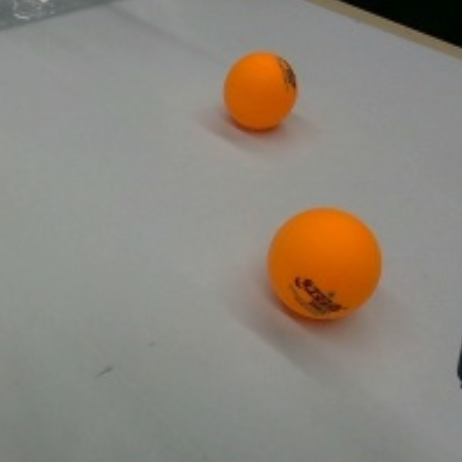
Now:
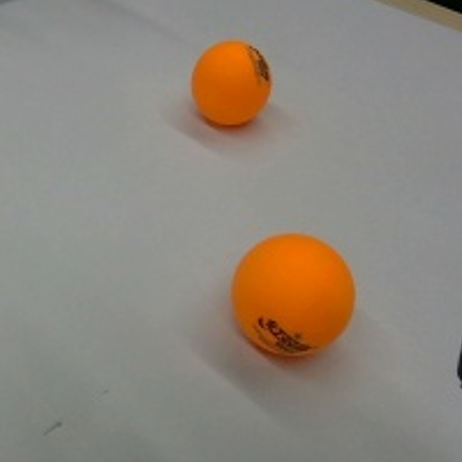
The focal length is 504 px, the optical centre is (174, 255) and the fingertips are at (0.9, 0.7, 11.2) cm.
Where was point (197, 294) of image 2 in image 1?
[232, 267]
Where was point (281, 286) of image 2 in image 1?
[316, 251]
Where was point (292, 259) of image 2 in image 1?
[325, 228]
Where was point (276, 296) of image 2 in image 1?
[311, 259]
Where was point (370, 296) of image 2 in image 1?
[392, 276]
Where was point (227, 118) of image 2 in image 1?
[256, 122]
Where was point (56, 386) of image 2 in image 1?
[106, 338]
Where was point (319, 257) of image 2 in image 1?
[350, 228]
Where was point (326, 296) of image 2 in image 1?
[357, 262]
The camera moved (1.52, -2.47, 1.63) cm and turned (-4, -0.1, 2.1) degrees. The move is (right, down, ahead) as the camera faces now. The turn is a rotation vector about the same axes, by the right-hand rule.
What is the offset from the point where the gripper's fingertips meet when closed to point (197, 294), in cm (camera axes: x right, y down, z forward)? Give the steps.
Same point in image 1: (232, 267)
Lens distortion: small
Without the rotation = (232, 267) rotated by (4, 0.1, -2.1) degrees = (233, 230)
Shift in y = 230 − 294 = -64 px
Pixels from centre = 230 − 255 = -25 px
Depth = (focal length × move down − pixels from centre × move ahead) ÷ shift = (504 × (-2.47) − (-25) × 1.63) ÷ (-64) = (-1244.88 − (-40.75)) ÷ (-64) = -1204.13 ÷ (-64) = 18.8 cm
Right of the camera = (x − centre x) × depth ÷ focal length = (197 − 174) × 18.8 ÷ 504 = 0.9 cm
Down from the camera = (y − centre y) × depth ÷ focal length = (294 − 255) × 18.8 ÷ 504 = 1.5 cm
From the fingertips = (right, down, depth) − fingertips = (0.9, 1.5, 18.8) − (0.9, 0.7, 11.2) = (0.0, 0.8, 7.6) cm
Is that point where the fingertips would close? no
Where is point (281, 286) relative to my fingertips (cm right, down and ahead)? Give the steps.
Same point in image 1: (316, 251)
Lens distortion: small
Without the rotation = (316, 251) rotated by (4, 0.1, -2.1) degrees = (317, 210)
Shift in y = 210 − 286 = -76 px
Pixels from centre = 210 − 255 = -45 px
Depth = (focal length × move down − pixels from centre × move ahead) ÷ shift = (504 × (-2.47) − (-45) × 1.63) ÷ (-76) = (-1244.88 − (-73.35)) ÷ (-76) = -1171.53 ÷ (-76) = 15.4 cm
Right of the camera = (x − centre x) × depth ÷ focal length = (281 − 174) × 15.4 ÷ 504 = 3.3 cm
Down from the camera = (y − centre y) × depth ÷ focal length = (286 − 255) × 15.4 ÷ 504 = 0.9 cm
From the fingertips = (right, down, depth) − fingertips = (3.3, 0.9, 15.4) − (0.9, 0.7, 11.2) = (2.4, 0.2, 4.2) cm
Is that point where the fingertips would close? no
